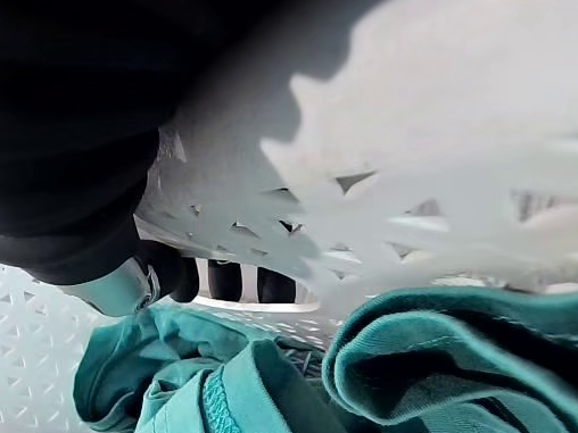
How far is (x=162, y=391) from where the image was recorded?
0.16 metres

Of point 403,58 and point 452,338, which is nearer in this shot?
point 403,58

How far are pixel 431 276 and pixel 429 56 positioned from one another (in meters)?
0.04

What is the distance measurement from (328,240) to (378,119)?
0.03 meters

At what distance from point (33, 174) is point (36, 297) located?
17.2 cm

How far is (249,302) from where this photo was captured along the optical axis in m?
0.13

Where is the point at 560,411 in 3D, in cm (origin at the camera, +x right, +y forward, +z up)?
(5.2, 6.7, -3.8)

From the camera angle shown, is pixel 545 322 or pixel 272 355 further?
pixel 272 355

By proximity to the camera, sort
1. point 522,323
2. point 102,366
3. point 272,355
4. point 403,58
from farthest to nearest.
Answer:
point 102,366
point 272,355
point 522,323
point 403,58

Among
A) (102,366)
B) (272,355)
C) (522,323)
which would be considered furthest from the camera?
(102,366)

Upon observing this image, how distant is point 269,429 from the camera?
0.08 m

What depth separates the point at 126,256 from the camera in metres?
0.09

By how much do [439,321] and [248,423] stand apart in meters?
0.06

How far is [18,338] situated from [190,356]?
9.2 centimetres

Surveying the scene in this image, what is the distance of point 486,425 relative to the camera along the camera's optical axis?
0.09 m

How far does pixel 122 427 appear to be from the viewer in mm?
198

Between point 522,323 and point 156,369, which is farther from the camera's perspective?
point 156,369

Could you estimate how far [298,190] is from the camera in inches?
2.61

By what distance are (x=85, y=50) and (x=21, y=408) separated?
21.7 centimetres

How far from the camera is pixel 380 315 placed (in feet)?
0.25

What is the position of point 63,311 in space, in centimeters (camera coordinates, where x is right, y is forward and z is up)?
(-13.1, 18.8, -5.5)

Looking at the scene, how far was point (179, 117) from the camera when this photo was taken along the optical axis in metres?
0.07

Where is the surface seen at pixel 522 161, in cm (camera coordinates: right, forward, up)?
(2.9, 4.7, 0.7)
